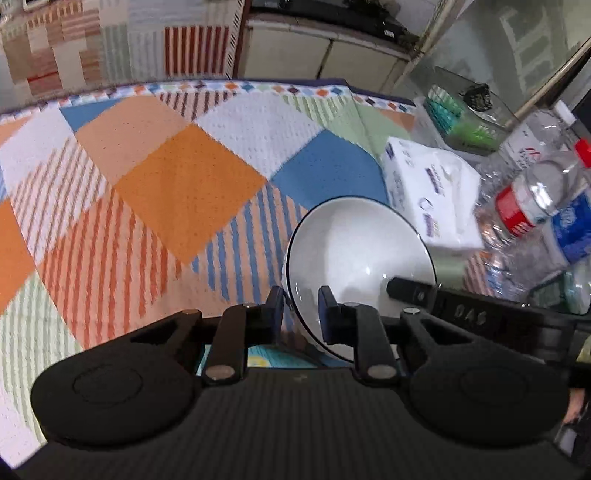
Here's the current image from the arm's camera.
Is the surface at (116, 34) nearer the camera than the surface at (288, 341) is? Reply YES or NO. NO.
What's nearer the camera in this picture, the surface at (98, 43) or the surface at (522, 256)? The surface at (522, 256).
From where the camera is, is the surface at (404, 298) the more distant one compared to the surface at (385, 393)? Reply YES or NO. YES.
How far do you reckon the surface at (385, 393) is from the surface at (98, 43)? 1.217 metres.
Kindly provide the distance between the surface at (222, 16) and the surface at (404, 298). 1.031 metres.
Depth to the surface at (222, 16), please. 0.731 metres.
need distance the surface at (522, 256) to the surface at (116, 34) 1.251 metres.
